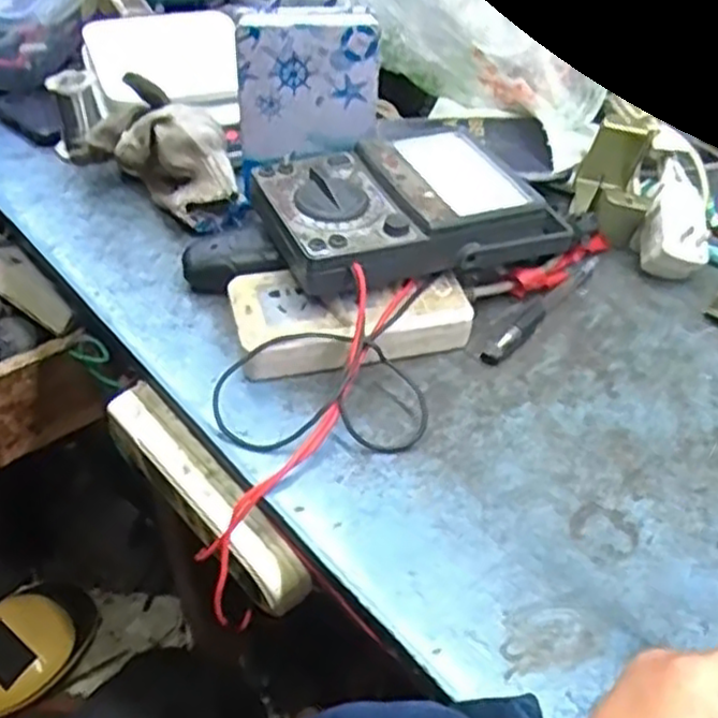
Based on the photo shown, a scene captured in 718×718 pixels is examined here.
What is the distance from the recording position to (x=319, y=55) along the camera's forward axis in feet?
1.731

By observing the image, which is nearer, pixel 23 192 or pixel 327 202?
pixel 327 202

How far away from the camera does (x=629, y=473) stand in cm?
45.4

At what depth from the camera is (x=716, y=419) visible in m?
0.488

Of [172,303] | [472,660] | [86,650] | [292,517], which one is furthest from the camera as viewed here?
[86,650]

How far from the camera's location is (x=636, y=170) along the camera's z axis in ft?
2.039

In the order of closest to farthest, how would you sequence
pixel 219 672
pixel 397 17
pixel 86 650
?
pixel 397 17 < pixel 219 672 < pixel 86 650

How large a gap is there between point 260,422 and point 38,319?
0.263m

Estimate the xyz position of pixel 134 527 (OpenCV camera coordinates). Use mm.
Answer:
(-343, 258, 1208)

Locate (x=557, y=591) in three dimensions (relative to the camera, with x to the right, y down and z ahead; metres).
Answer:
(0.101, 0.118, 0.403)

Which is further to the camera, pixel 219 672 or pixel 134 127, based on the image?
pixel 219 672

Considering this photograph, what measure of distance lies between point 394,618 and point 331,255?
204mm

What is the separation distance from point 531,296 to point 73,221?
34.6cm

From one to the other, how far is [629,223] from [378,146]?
204 mm

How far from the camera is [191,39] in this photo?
825 mm

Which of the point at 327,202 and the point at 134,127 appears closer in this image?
the point at 327,202

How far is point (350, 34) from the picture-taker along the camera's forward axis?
0.521m

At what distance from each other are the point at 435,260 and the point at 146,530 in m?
0.876

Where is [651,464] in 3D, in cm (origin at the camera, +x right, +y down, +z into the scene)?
(17.0, 6.1, 46.0)

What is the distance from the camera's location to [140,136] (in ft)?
1.888

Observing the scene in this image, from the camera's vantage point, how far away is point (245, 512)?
17.30 inches

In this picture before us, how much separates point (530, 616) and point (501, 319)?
217 mm

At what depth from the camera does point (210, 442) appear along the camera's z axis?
0.474 m
